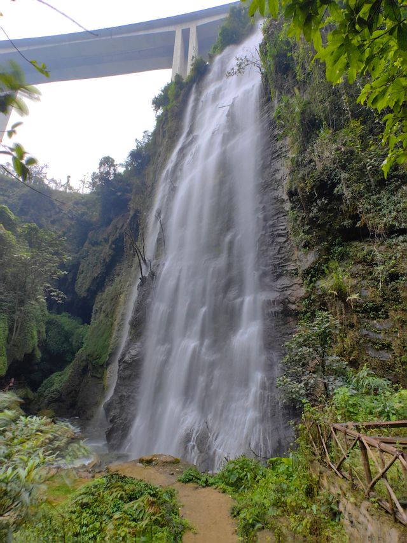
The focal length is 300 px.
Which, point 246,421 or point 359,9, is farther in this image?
point 246,421

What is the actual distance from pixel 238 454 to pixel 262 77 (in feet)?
49.9

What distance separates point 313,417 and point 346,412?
1.80 ft

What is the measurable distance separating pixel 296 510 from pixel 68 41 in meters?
45.3

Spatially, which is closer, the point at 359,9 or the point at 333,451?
the point at 359,9

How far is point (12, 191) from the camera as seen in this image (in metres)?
28.7

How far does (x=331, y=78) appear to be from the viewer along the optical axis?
7.45 feet

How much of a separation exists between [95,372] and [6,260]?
7892mm

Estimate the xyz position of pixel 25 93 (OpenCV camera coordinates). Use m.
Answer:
(-0.86, -0.86, 1.46)

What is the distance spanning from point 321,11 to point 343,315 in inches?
256

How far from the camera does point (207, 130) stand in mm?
17578

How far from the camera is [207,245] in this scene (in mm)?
13336

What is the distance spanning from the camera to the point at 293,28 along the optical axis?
200cm

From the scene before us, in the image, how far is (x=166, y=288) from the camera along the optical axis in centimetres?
1422

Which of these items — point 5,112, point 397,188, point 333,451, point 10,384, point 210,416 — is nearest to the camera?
point 5,112

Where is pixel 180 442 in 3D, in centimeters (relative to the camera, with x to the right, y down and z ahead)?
(-69, 518, 916)

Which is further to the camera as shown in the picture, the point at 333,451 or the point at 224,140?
the point at 224,140

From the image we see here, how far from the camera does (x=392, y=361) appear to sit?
6168 millimetres

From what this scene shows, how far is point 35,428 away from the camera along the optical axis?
2596mm

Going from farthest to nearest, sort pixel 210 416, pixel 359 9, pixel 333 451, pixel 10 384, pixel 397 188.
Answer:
pixel 10 384 > pixel 210 416 > pixel 397 188 > pixel 333 451 > pixel 359 9

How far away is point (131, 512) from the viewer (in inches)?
175

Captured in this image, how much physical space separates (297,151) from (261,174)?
87.3 inches

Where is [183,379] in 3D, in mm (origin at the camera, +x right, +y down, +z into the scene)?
(-720, 3865, 10852)
